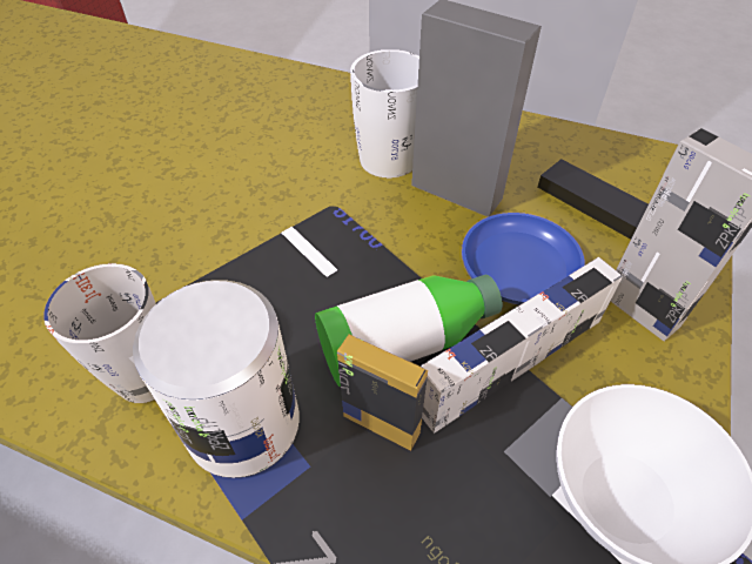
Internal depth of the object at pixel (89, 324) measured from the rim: 8 centimeters
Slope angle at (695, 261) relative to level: 90 deg
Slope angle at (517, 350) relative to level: 89 deg
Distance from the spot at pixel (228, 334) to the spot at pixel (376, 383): 9 centimeters
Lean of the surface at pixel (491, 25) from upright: 89 deg
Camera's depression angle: 50 deg
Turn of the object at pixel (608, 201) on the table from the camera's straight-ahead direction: 45 deg
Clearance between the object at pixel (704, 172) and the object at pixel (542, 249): 2 centimeters
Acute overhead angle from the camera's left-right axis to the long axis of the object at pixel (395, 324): 22 deg
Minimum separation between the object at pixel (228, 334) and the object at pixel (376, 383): 3 centimeters
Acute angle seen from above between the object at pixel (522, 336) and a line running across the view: 34 deg
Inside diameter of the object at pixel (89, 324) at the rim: 5 centimeters
